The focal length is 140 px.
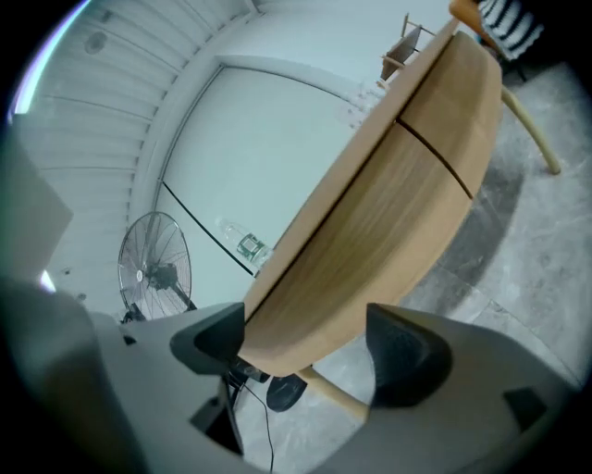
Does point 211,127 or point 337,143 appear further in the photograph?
point 211,127

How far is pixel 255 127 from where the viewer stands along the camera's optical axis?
1.06m

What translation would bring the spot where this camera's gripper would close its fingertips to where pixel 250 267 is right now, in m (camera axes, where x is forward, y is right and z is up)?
(1.202, -0.480, -0.251)

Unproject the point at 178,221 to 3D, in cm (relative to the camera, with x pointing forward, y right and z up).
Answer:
(146.1, -154.4, 18.1)

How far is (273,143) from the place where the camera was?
1.06m

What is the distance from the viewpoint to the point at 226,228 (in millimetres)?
364

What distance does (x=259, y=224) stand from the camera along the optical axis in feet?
3.97

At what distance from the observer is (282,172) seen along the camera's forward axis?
108.7 cm

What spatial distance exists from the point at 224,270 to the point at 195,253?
18.85 inches

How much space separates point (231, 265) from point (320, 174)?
1208 mm

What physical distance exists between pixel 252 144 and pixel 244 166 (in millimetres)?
206

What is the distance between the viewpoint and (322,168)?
3.332 ft

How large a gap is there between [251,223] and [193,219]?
2.626ft

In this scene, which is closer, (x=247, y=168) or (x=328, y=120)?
(x=328, y=120)

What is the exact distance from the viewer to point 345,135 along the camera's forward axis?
931 mm

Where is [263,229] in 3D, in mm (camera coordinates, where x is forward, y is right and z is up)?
(1210, -325, 60)

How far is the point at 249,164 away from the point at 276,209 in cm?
48.9

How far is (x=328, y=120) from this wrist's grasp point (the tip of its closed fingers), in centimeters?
130.2

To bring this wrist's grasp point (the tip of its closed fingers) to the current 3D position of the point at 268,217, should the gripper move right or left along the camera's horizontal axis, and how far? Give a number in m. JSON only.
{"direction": "left", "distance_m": 0.262}

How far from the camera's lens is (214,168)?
121.7cm

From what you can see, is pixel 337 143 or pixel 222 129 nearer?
pixel 337 143

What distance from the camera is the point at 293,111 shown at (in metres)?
0.97

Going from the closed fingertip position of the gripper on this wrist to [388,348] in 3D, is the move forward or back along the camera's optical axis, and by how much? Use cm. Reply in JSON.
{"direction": "back", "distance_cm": 4.8}

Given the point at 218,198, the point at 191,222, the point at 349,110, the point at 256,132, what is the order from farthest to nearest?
the point at 191,222 → the point at 218,198 → the point at 256,132 → the point at 349,110

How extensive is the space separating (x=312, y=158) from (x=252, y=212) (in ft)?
2.24

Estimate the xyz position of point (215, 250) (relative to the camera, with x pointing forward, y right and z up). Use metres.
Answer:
(1.374, -0.916, -0.156)

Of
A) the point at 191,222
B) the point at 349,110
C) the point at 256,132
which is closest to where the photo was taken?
the point at 349,110
